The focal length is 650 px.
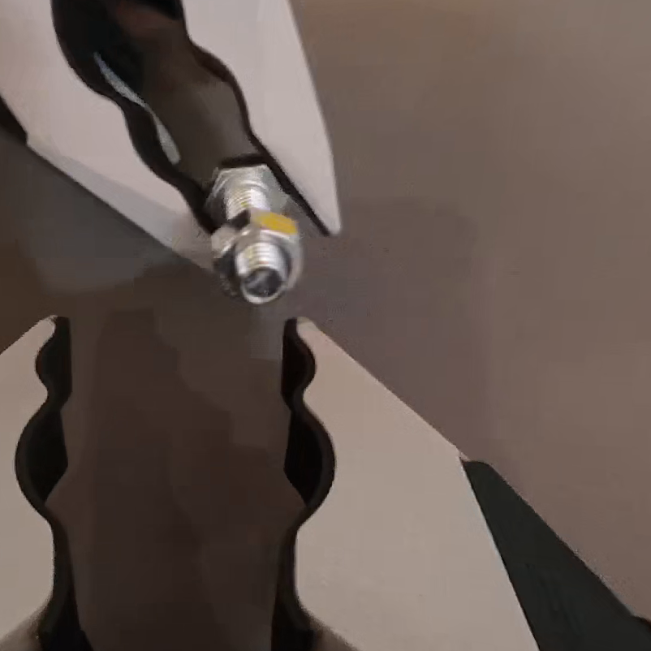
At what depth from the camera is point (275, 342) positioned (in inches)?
6.97

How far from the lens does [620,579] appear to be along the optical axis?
0.15 meters

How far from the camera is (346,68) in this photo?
9.03 inches

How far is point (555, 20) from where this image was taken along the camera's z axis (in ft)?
0.78

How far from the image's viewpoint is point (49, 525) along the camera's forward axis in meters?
0.07
